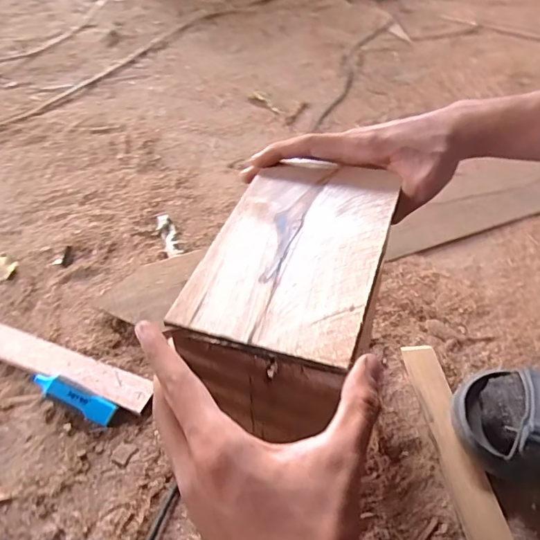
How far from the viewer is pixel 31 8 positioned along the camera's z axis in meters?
1.683

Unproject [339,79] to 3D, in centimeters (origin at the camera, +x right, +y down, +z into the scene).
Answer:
(15.9, -43.4, 110.6)

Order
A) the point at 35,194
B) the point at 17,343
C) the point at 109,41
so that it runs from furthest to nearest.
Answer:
1. the point at 109,41
2. the point at 35,194
3. the point at 17,343

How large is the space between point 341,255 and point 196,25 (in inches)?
51.58

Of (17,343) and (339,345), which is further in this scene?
(17,343)

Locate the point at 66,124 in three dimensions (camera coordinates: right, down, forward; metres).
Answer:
(-0.411, -0.294, 0.979)

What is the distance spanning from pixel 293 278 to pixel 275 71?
3.115ft

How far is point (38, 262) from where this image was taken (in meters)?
0.681

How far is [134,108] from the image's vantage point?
1.030 metres

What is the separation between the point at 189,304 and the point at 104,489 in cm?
26.1

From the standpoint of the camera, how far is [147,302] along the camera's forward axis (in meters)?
0.589

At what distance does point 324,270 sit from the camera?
316 mm

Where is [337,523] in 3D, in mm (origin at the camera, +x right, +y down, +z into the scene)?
(30, 113, 216)

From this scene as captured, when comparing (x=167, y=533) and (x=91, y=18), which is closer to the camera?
(x=167, y=533)

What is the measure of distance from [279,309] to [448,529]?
289 mm

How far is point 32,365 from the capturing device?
537 millimetres

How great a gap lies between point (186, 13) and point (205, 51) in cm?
28.7

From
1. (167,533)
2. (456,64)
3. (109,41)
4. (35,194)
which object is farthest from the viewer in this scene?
(109,41)

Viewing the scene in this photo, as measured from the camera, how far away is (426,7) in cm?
147.6

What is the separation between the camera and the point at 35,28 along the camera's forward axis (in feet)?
4.946

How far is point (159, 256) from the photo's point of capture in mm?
678

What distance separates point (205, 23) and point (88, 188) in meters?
0.849

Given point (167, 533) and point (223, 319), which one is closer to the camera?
point (223, 319)
